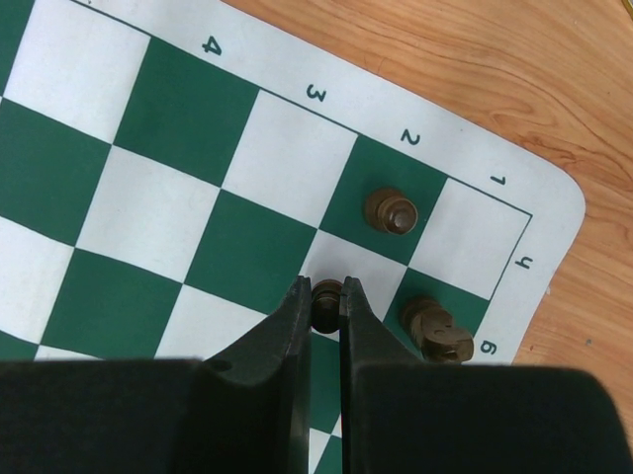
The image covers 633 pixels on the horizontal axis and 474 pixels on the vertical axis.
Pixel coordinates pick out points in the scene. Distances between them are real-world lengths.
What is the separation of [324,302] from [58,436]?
94 mm

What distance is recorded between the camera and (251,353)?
3.26 inches

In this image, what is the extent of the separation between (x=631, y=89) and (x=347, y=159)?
0.115 metres

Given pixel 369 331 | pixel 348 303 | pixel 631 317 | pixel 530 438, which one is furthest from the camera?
pixel 631 317

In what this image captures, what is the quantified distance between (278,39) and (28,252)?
0.366ft

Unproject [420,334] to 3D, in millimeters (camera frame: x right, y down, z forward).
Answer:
(35, 32, 139)

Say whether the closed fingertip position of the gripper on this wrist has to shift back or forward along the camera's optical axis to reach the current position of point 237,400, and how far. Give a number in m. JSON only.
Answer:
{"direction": "back", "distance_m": 0.105}

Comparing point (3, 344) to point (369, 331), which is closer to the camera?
point (369, 331)

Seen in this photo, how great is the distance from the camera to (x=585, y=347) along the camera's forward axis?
171 mm

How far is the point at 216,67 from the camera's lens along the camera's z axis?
14.4cm

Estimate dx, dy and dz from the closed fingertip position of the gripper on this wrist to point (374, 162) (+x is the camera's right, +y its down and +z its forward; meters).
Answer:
(0.016, -0.046, 0.003)

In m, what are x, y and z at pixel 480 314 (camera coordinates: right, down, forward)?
(0.065, 0.031, 0.165)

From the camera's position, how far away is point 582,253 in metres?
0.164

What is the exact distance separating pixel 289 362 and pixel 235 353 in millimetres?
12

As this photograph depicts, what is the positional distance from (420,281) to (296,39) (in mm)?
98

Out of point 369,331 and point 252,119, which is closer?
point 369,331

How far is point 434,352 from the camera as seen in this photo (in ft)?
0.424

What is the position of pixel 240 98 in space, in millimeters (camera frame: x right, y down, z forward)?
(-25, -47, 147)

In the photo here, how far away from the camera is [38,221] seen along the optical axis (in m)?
0.150

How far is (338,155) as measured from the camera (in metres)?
0.151

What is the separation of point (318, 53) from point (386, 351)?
10.7 cm

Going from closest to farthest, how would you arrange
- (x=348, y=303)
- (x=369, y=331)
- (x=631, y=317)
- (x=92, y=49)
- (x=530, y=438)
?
1. (x=530, y=438)
2. (x=369, y=331)
3. (x=348, y=303)
4. (x=92, y=49)
5. (x=631, y=317)

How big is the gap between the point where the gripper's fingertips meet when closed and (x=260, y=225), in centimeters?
3.4

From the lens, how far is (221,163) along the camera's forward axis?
0.491 ft

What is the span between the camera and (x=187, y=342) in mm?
159

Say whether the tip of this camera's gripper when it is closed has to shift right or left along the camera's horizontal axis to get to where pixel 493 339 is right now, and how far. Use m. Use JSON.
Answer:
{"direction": "right", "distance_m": 0.066}

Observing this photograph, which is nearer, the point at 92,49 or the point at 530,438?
the point at 530,438
